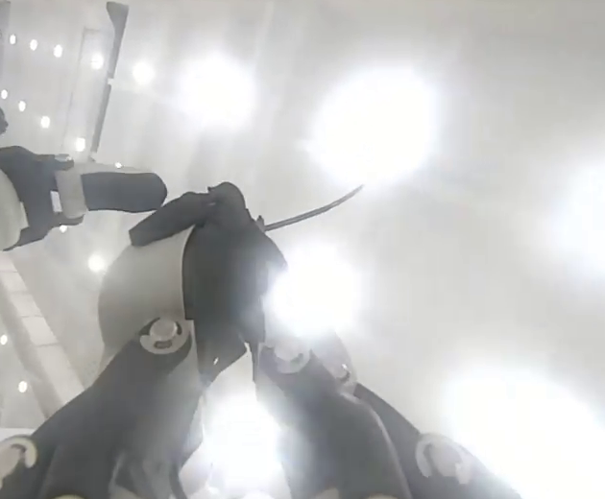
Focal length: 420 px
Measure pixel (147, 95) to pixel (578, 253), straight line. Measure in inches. 193.9
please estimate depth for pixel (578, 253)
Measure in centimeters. 349.6
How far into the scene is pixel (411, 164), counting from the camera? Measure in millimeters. 4002
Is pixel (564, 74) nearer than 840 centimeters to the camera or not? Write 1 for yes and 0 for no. 1
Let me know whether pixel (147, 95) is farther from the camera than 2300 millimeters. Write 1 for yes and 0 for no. 1
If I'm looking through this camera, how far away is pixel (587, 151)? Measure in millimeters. 3396
